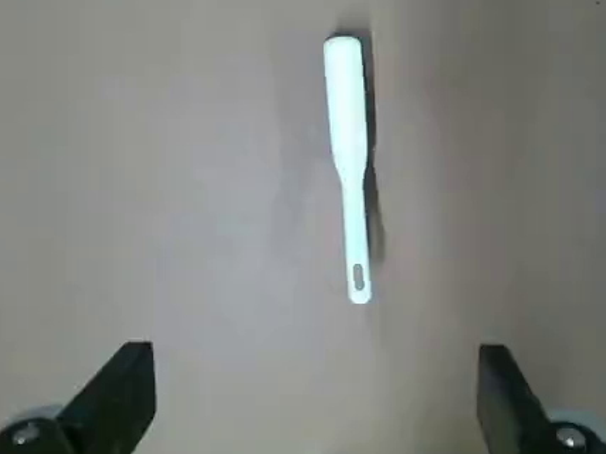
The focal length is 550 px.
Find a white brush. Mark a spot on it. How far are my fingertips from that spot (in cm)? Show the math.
Where the fingertips would meet: at (319, 353), depth ≈ 15.6 cm
White brush: at (344, 75), depth ≈ 56.7 cm
Ahead = object depth - fingertip depth = 56.7 - 15.6 = 41.1 cm
Right of the fingertips ≈ 0.4 cm
Down from the fingertips ≈ -15.3 cm
Straight-line distance = √(ahead² + right² + down²) = √(41.1² + 0.4² + (-15.3)²) = 43.9 cm
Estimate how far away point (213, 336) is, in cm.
66.9
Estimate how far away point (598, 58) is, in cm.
60.8
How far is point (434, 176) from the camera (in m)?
0.632
